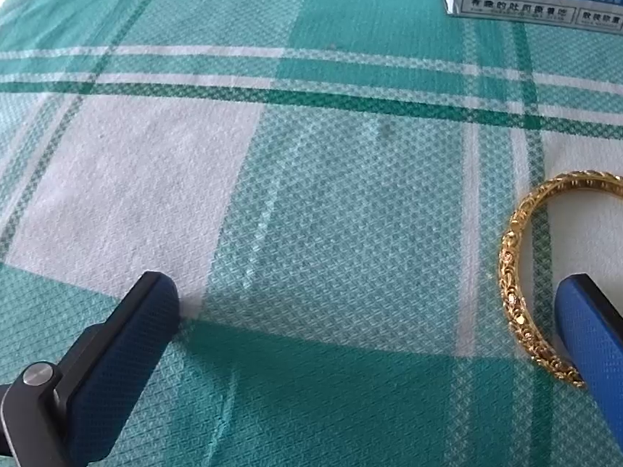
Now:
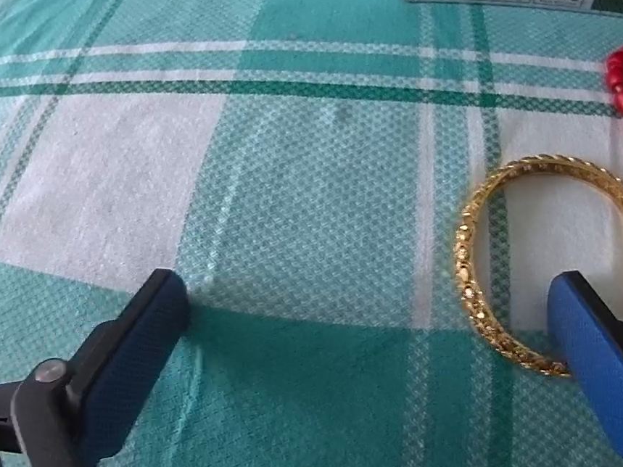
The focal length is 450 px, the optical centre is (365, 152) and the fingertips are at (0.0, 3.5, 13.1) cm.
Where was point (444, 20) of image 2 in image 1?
[487, 37]
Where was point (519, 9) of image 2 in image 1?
[561, 29]
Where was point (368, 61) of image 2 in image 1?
[411, 76]
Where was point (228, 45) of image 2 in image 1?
[265, 51]
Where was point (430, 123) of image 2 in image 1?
[475, 144]
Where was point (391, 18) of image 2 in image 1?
[434, 32]
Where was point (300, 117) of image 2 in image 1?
[342, 131]
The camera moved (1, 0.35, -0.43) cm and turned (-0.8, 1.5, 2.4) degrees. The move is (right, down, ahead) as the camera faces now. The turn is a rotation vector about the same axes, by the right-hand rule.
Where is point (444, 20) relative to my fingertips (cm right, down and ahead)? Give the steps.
In image 1: (487, 37)
Lens distortion: too large to triangulate
Estimated depth ≈ 17.4 cm
Right of the camera ≈ 3.2 cm
Down from the camera ≈ -5.3 cm
Offset = (right, down, depth) - fingertips = (3.2, -5.3, 17.4) - (0.0, 3.5, 13.1) = (3.2, -8.8, 4.3) cm
Between the fingers? no
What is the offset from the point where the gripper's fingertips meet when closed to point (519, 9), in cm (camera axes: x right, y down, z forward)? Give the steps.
In image 1: (561, 29)
Lens distortion: too large to triangulate
Estimated depth ≈ 18.0 cm
Right of the camera ≈ 6.7 cm
Down from the camera ≈ -6.2 cm
Offset = (right, down, depth) - fingertips = (6.7, -6.2, 18.0) - (0.0, 3.5, 13.1) = (6.7, -9.7, 4.9) cm
Between the fingers? no
